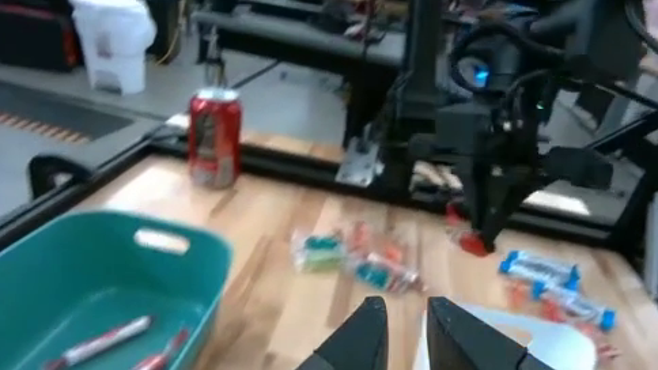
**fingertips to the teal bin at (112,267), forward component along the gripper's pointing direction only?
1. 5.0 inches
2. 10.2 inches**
2.

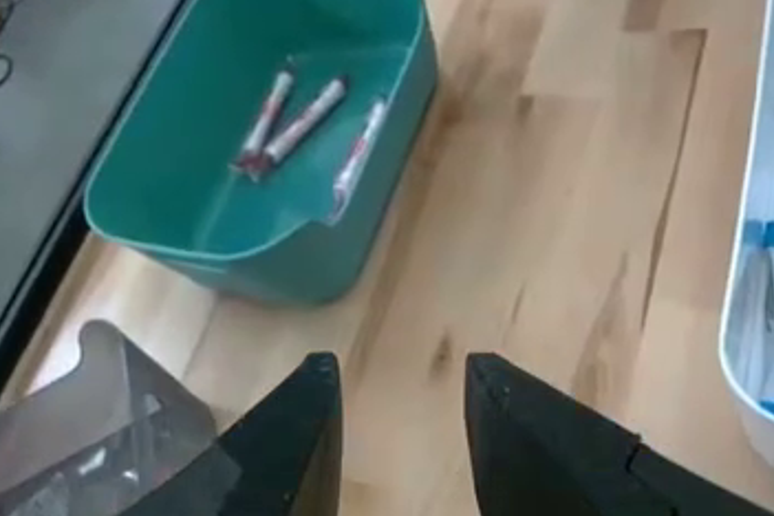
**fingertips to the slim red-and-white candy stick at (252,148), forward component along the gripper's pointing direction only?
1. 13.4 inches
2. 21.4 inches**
1.

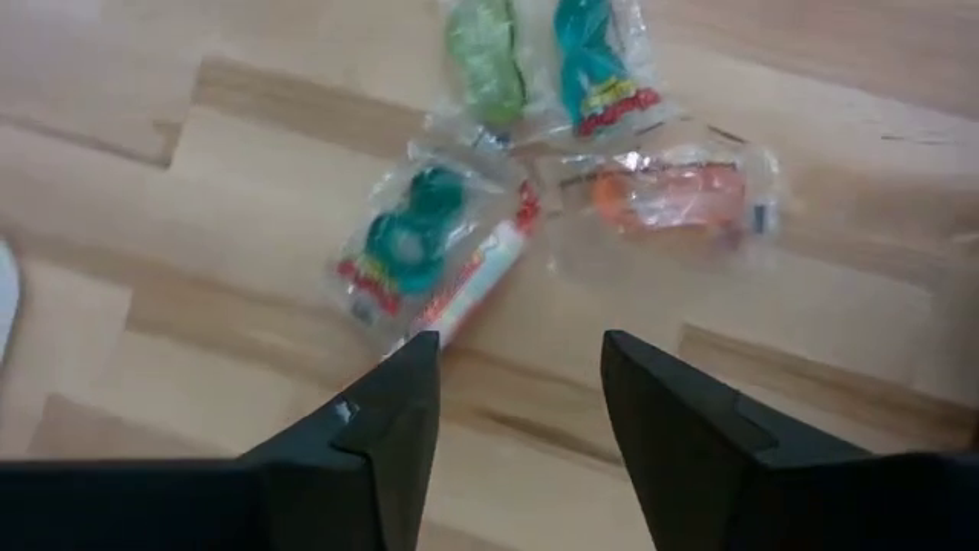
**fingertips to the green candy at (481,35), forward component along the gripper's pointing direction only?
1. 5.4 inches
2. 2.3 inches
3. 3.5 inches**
3.

